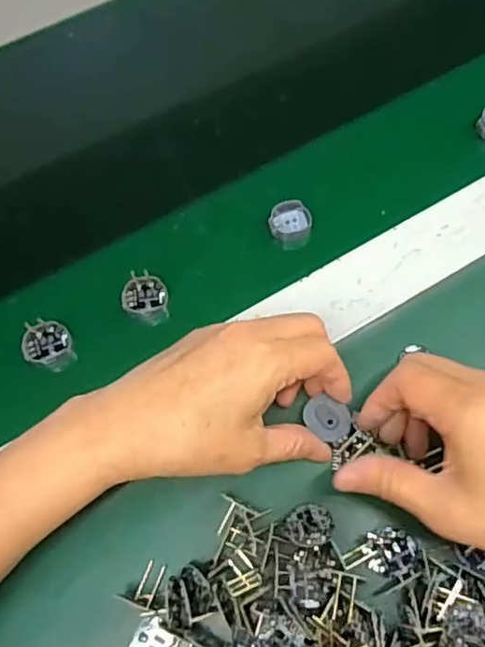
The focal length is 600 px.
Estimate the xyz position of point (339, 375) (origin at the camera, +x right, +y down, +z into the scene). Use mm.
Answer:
(56, 29, 340)

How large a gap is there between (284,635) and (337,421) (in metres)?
0.111

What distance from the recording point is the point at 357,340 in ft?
1.258

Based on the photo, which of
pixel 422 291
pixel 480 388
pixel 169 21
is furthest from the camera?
pixel 169 21

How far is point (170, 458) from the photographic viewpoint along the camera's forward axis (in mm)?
292

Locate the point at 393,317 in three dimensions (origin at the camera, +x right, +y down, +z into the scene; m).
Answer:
(0.099, -0.004, 0.384)

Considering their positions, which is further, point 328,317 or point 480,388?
point 328,317

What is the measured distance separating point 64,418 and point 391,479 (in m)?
0.162

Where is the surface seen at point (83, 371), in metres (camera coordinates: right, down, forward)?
(-0.104, 0.031, 0.409)

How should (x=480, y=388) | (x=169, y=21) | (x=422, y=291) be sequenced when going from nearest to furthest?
(x=480, y=388) < (x=422, y=291) < (x=169, y=21)

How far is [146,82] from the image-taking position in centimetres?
87.2

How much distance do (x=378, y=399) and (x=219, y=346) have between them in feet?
0.294

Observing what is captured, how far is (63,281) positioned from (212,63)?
61.3 cm

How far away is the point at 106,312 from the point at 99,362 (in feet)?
0.110

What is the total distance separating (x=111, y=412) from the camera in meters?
0.294

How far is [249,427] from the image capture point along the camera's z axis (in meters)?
0.309

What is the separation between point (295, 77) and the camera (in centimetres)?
93.3

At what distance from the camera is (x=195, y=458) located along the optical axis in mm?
297

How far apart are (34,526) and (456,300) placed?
0.277 metres

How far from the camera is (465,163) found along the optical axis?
443mm

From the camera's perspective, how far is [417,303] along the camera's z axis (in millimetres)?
386

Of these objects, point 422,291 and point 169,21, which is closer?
point 422,291

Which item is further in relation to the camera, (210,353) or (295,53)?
(295,53)
